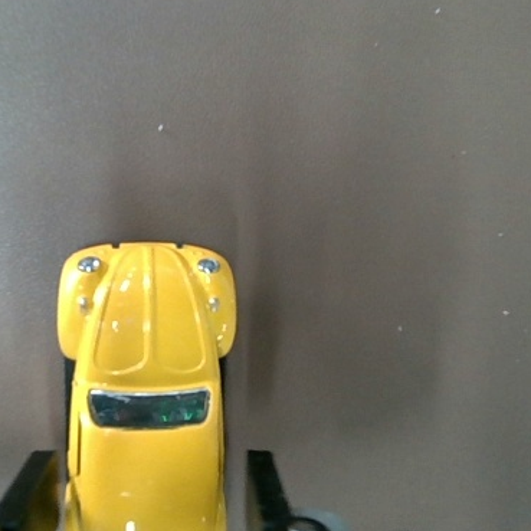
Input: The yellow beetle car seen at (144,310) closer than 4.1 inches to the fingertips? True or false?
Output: True.
